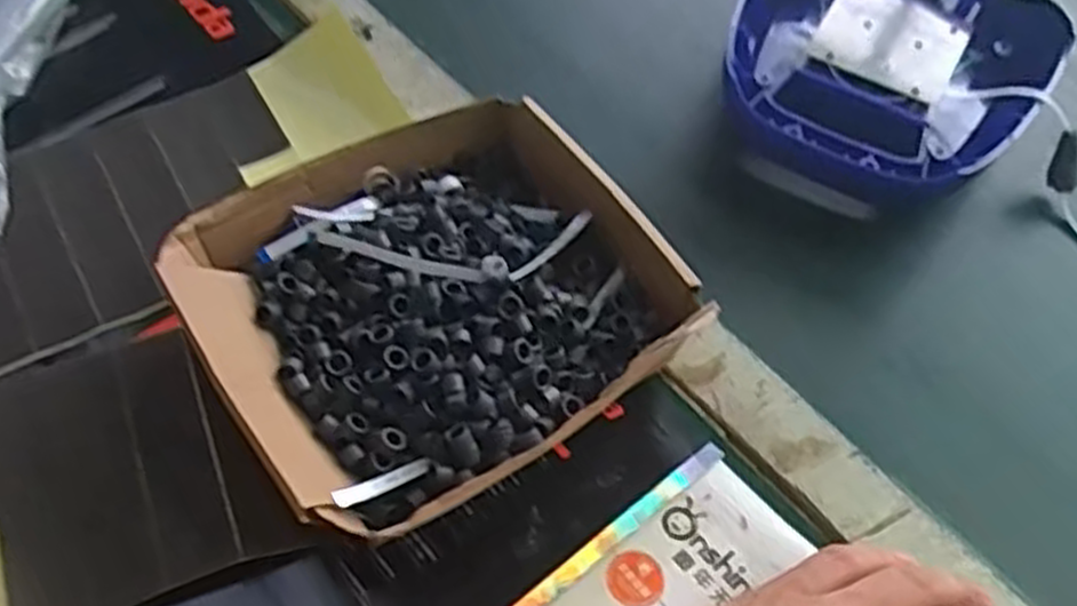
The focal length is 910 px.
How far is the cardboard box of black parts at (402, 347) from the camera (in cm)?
39.3
